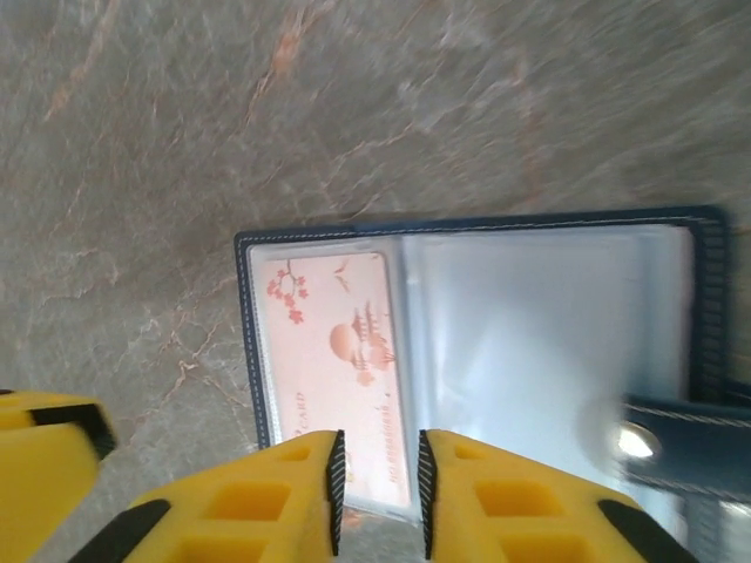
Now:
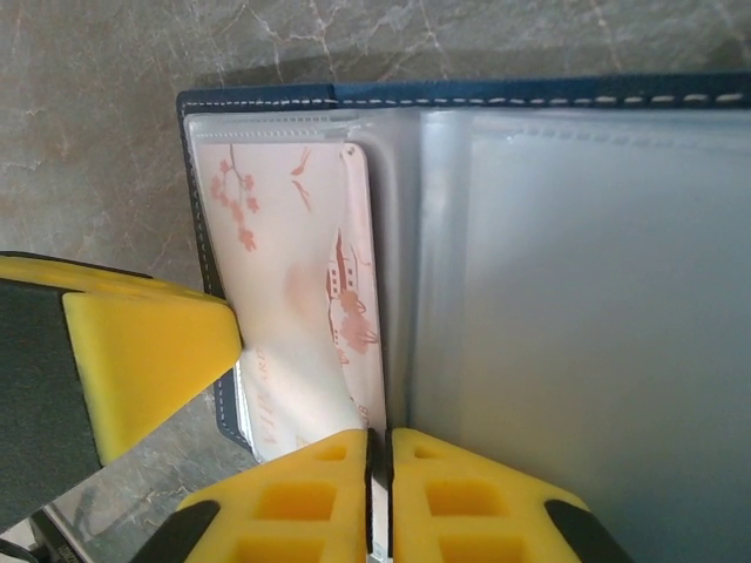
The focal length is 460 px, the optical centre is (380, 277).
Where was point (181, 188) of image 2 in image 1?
[225, 290]
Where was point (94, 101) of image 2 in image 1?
[148, 240]
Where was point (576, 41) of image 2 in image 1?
[456, 187]
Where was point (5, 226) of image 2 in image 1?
[35, 351]
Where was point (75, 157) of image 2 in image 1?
[125, 282]
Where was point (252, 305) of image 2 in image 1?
[292, 357]
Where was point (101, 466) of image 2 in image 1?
moved
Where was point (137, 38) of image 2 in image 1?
[190, 197]
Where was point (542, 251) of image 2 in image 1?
[460, 287]
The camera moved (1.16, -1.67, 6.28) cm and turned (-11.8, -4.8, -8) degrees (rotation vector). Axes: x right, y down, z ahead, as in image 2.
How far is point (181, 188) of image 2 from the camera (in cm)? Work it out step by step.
In image 1: (225, 290)
Lens distortion: small
Without the rotation = (225, 290) rotated by (11.8, 4.8, 8) degrees = (271, 176)
Shift in x = 271 - 181 = 90 px
Pixels from centre = 271 - 380 = -109 px
Depth = (focal length * move right - pixels from centre * move ahead) / shift = (460 * 1.16 - (-109) * 6.28) / 90 = (533.6 - (-684.52)) / 90 = 1218.12 / 90 = 13.5 cm
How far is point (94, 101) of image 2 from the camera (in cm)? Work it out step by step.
In image 1: (148, 240)
Lens distortion: small
Without the rotation = (148, 240) rotated by (11.8, 4.8, 8) degrees = (199, 115)
Shift in x = 199 - 94 = 105 px
Pixels from centre = 199 - 380 = -181 px
Depth = (focal length * move right - pixels from centre * move ahead) / shift = (460 * 1.16 - (-181) * 6.28) / 105 = (533.6 - (-1136.68)) / 105 = 1670.28 / 105 = 15.9 cm
